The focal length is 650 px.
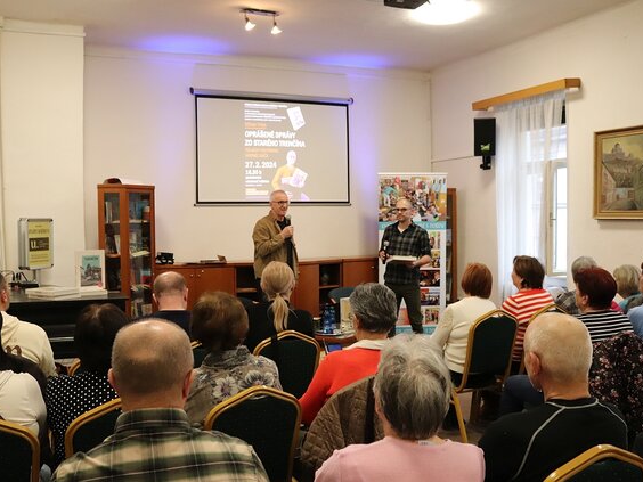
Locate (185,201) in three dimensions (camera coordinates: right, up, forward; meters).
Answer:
(-1.69, 0.50, 8.04)

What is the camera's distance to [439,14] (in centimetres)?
675

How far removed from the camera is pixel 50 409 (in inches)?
98.0

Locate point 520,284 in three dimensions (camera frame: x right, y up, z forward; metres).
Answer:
(1.36, -0.30, 4.46)

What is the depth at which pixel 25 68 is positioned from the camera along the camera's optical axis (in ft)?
21.7

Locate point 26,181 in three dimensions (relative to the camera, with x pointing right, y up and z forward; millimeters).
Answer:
(-3027, 609, 6647)

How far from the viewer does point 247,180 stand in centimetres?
831

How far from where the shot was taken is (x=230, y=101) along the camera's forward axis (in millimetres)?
8242

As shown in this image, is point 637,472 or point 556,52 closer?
point 637,472

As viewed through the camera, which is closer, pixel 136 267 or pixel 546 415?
pixel 546 415

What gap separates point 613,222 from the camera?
658 centimetres

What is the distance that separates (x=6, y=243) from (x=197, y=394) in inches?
197

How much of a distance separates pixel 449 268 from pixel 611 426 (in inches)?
274

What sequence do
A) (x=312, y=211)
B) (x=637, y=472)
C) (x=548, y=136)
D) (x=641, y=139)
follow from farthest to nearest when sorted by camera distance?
(x=312, y=211) → (x=548, y=136) → (x=641, y=139) → (x=637, y=472)

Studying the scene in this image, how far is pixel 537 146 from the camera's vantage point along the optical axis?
7.52m

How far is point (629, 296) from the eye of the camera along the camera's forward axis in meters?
4.46

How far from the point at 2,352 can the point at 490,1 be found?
5.53m

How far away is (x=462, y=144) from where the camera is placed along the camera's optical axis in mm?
8850

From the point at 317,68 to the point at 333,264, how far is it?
2.65 m

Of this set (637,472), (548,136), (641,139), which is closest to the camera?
(637,472)

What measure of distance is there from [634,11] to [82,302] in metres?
5.69

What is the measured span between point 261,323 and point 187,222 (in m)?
4.61

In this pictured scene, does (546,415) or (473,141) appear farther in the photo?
(473,141)
